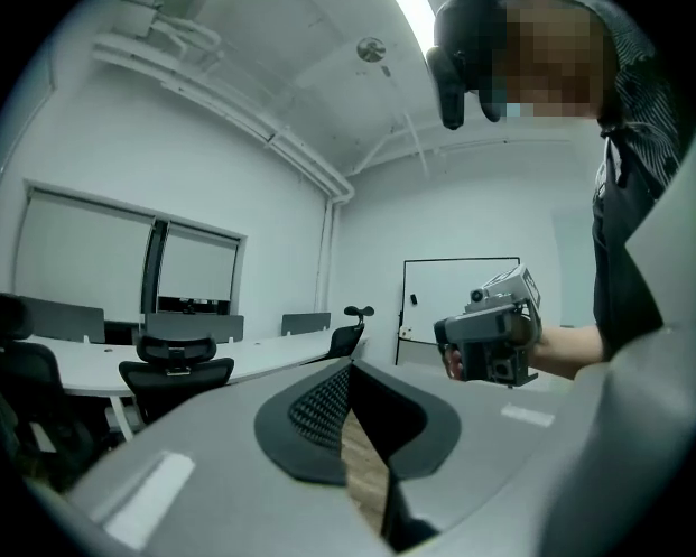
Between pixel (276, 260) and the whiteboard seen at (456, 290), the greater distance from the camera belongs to pixel (276, 260).
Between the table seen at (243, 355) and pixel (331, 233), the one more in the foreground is the table seen at (243, 355).
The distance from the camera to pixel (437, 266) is 1.71 m.
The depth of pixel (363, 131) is 1.98 m.
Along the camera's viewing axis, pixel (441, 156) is 1.71 m out.
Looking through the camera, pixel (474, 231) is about 1.67 m away.
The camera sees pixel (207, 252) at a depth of 1.36 m.
